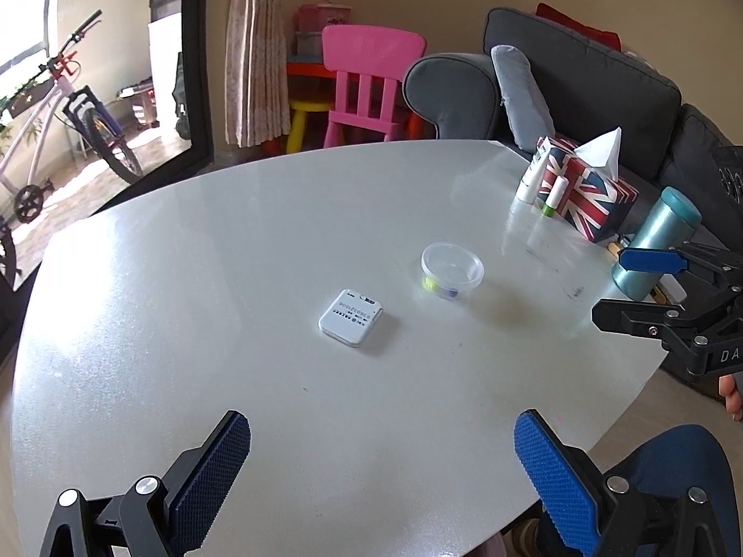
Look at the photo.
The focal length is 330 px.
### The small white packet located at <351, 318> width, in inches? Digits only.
1.6

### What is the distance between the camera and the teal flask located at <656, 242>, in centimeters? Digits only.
28.9

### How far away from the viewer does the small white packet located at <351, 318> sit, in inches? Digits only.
10.4

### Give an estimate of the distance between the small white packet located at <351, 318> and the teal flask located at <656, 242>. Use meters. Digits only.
0.375

